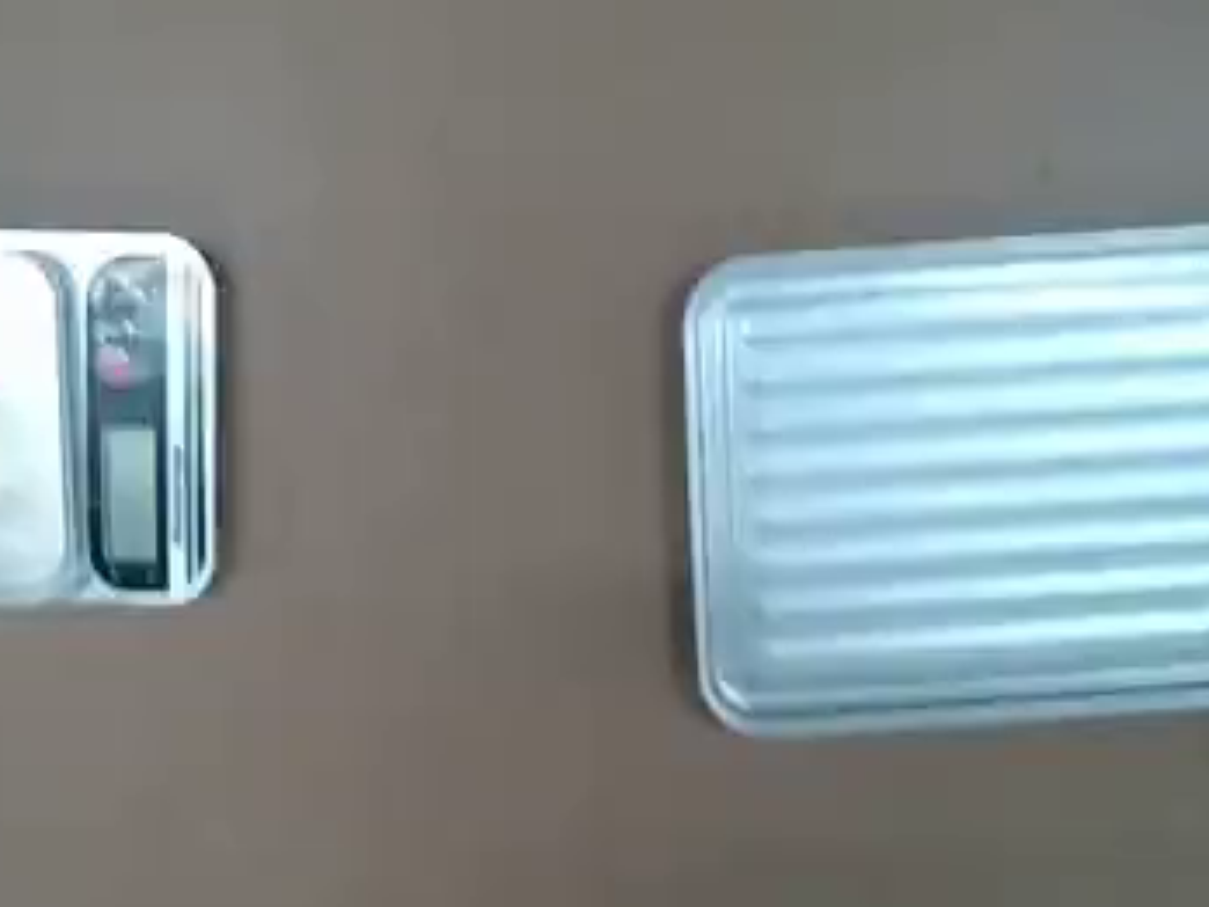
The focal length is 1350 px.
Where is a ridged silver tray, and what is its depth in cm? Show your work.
Location: (998, 470)
Edges: (992, 243), (1021, 721)
Size in the image = sqrt((1021 - 992)^2 + (721 - 243)^2) = 479 px
Real size ≈ 20.2 cm
Depth = focal length * real size / size in the image = 1350 * 20.2 / 479 = 56.9 cm
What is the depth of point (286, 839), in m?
0.589
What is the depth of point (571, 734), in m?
0.582
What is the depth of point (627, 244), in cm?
55.2
